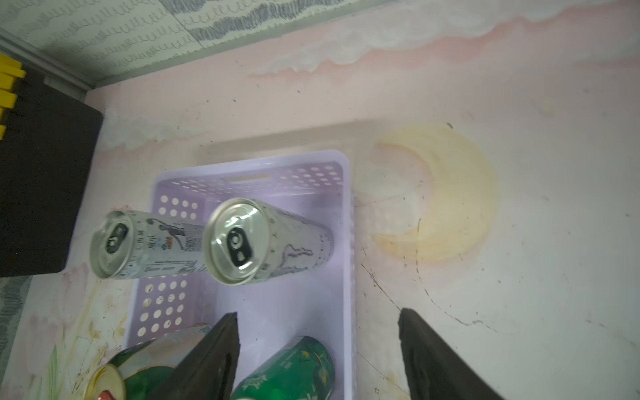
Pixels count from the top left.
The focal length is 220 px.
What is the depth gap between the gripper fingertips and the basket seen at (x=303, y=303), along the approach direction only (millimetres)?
125 mm more.
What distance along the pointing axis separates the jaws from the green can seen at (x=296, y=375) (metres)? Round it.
It's 0.04 m.
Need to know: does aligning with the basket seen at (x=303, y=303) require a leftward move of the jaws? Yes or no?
Yes
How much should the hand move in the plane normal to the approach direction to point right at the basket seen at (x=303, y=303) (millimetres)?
Move the gripper 18 mm left and 142 mm down.
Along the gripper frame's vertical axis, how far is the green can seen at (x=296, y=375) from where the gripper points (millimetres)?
The gripper should go 122 mm down.
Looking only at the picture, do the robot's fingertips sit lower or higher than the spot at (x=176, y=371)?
In the picture, the robot's fingertips appear higher than the spot at (x=176, y=371).
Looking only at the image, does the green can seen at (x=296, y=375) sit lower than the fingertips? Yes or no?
Yes.
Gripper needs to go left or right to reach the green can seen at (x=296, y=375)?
The green can seen at (x=296, y=375)? left.
